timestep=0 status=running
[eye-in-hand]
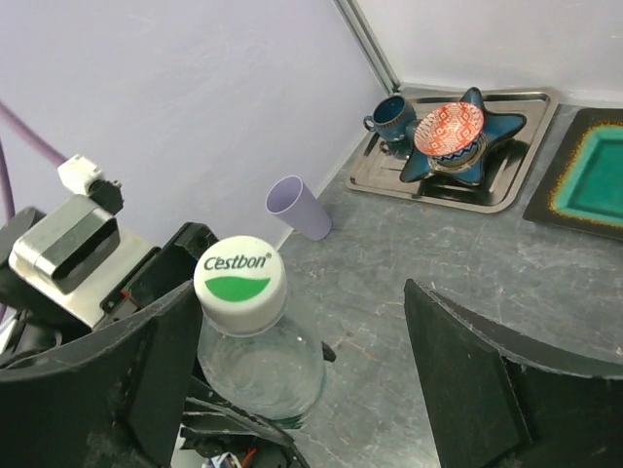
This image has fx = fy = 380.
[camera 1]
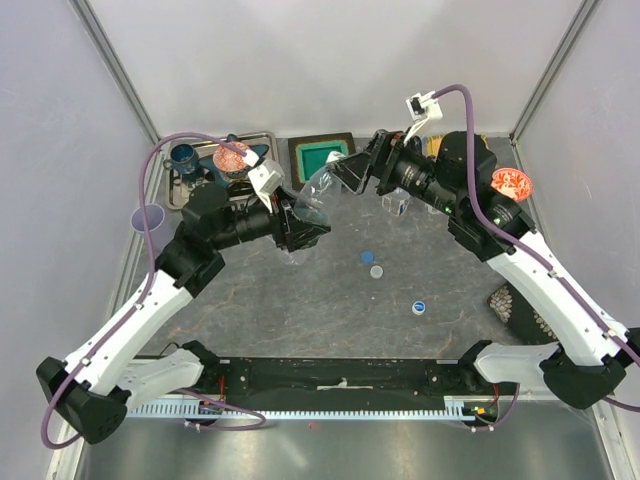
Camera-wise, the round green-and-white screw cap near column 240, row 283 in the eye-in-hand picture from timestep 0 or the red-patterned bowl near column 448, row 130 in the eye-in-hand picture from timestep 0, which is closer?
Looks like the round green-and-white screw cap.
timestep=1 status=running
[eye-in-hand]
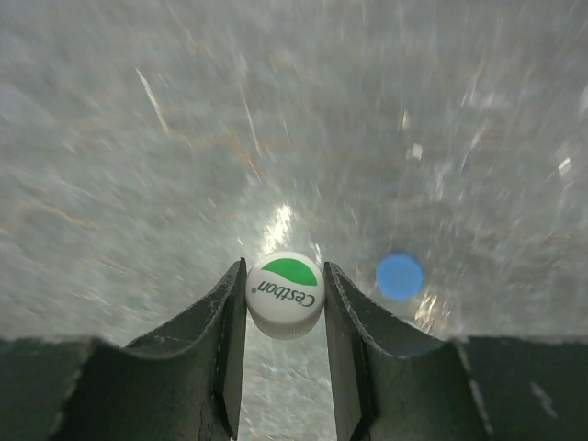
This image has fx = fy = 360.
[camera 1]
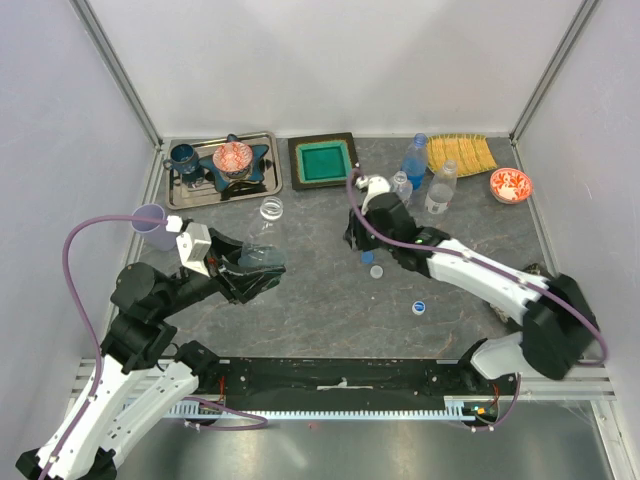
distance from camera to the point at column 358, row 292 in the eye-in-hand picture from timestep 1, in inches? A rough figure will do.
4 inches or so.
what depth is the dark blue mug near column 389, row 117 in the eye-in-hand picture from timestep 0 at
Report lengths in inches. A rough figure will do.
I'd say 31 inches.
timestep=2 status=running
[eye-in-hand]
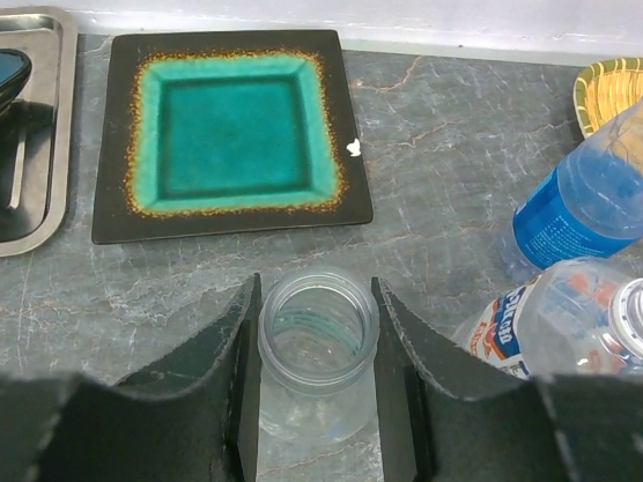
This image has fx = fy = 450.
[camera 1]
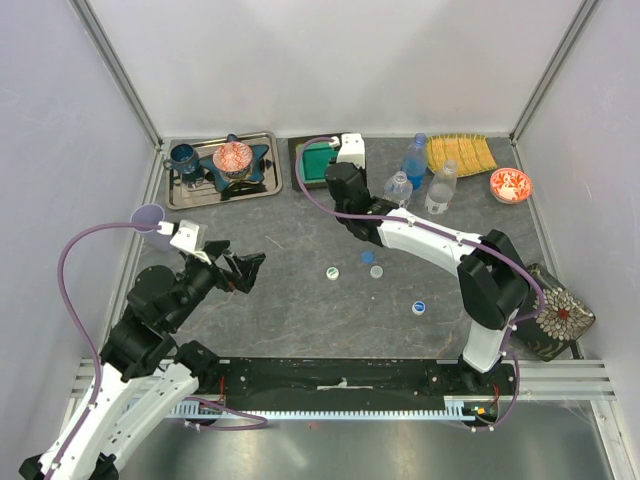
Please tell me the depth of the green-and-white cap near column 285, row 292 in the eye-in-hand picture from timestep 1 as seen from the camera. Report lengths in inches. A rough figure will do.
Approximately 5 inches.
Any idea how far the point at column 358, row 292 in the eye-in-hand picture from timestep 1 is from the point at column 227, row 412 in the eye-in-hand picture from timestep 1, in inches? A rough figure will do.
approx 2 inches
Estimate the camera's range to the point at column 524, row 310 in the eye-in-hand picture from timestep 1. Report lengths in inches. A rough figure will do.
The depth is 9 inches.
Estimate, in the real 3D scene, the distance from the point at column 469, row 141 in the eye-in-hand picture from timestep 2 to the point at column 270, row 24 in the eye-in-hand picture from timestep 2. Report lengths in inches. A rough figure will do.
Around 9 inches.
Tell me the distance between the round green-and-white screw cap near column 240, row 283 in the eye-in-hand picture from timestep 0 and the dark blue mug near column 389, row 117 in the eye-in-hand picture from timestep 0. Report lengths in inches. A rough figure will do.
Looks like 29 inches.
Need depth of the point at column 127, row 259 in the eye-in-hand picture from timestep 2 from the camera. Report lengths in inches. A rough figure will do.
Somewhere near 14 inches.
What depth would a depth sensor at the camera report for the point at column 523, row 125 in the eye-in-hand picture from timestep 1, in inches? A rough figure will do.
Maybe 10 inches.
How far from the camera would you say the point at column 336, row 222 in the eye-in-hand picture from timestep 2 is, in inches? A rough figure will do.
The point at column 336, row 222 in the eye-in-hand picture from timestep 2 sits about 14 inches away.
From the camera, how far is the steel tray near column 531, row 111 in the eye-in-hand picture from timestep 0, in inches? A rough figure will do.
It's about 25 inches away.
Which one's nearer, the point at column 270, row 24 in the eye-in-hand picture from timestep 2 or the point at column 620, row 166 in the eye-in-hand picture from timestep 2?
Closer: the point at column 620, row 166 in the eye-in-hand picture from timestep 2
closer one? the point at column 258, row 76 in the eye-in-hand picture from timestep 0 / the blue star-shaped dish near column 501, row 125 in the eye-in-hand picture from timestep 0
I'd say the blue star-shaped dish near column 501, row 125 in the eye-in-hand picture from timestep 0.
